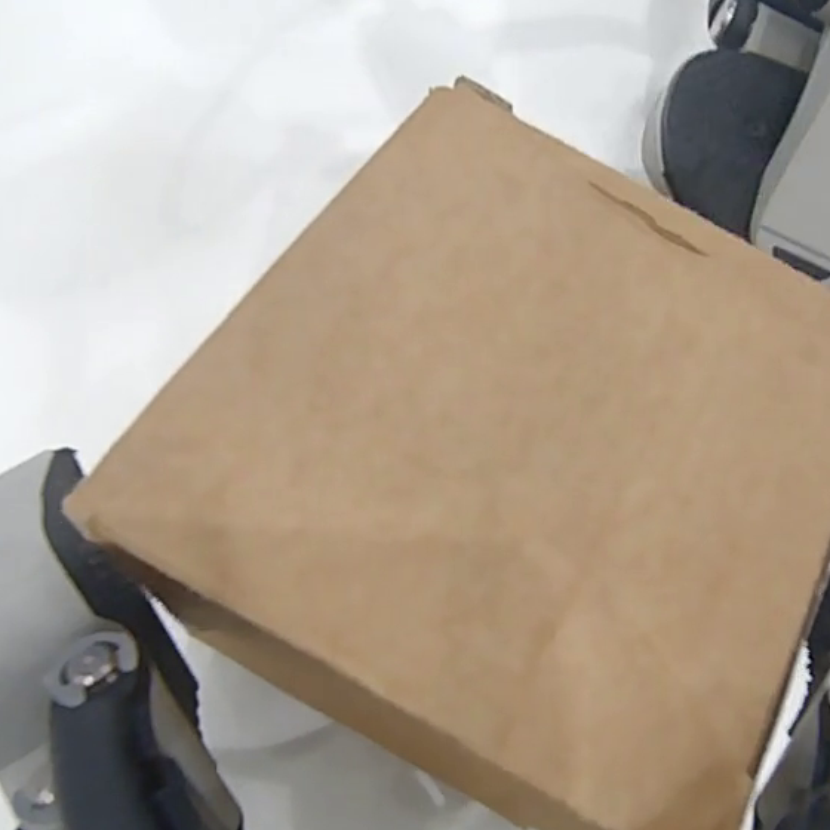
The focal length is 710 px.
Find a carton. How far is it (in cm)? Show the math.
Pixel: (504, 452)
Opposite edges: (235, 308), (803, 628)
Size in pixels = √((803 − 235)² + (628 − 308)²) = 652 px
Physical size ≈ 8.5 cm
Depth = focal length × physical size / size in pixels = 710 × 8.5 / 652 = 9.3 cm
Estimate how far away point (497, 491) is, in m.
0.087
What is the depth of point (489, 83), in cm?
22.2
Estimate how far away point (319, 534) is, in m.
0.081
